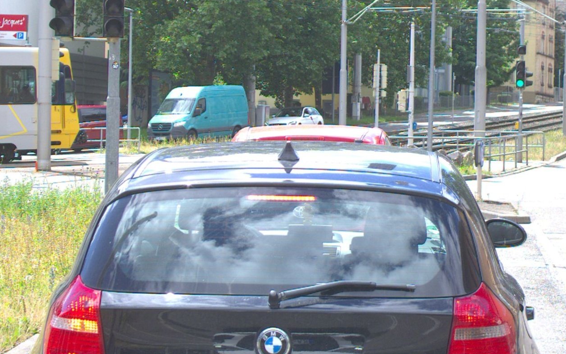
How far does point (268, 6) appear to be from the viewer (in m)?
70.3

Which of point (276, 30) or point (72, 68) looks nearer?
point (72, 68)

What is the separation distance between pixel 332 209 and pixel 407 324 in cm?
45

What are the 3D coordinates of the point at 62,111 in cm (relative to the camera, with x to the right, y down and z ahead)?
(-577, -171, 4025)

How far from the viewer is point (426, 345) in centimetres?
446

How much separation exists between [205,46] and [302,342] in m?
66.3

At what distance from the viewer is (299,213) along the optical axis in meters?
4.61

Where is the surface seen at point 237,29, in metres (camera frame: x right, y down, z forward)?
(-2.11, -6.77, 71.33)

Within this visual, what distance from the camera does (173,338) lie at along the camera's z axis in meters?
4.34

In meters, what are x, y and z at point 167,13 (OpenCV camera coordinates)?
(-5.81, -8.15, 77.07)

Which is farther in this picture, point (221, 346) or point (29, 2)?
point (29, 2)

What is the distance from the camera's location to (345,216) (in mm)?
4639

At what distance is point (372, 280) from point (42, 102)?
1619 inches

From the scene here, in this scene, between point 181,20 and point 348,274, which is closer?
point 348,274

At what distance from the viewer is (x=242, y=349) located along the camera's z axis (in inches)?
174

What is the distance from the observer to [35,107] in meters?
45.4

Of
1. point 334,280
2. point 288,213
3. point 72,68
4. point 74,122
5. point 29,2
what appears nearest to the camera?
point 288,213

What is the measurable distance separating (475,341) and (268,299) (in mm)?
651

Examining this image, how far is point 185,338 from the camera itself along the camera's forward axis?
4341mm

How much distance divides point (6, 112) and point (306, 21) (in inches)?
1292

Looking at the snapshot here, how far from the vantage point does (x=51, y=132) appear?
4570 cm

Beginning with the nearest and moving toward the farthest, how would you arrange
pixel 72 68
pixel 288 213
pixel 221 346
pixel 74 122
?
pixel 221 346 → pixel 288 213 → pixel 72 68 → pixel 74 122

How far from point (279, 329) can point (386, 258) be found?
0.81m
